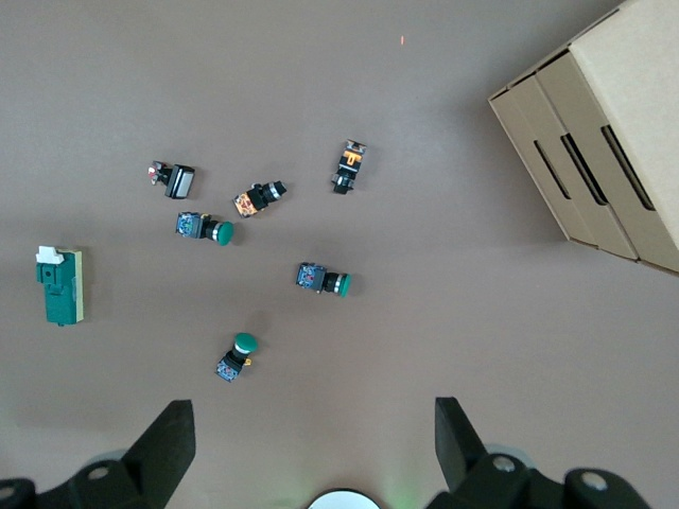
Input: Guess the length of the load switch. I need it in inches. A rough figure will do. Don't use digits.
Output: Five inches
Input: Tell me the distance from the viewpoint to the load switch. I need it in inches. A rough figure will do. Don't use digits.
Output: Twenty-five inches
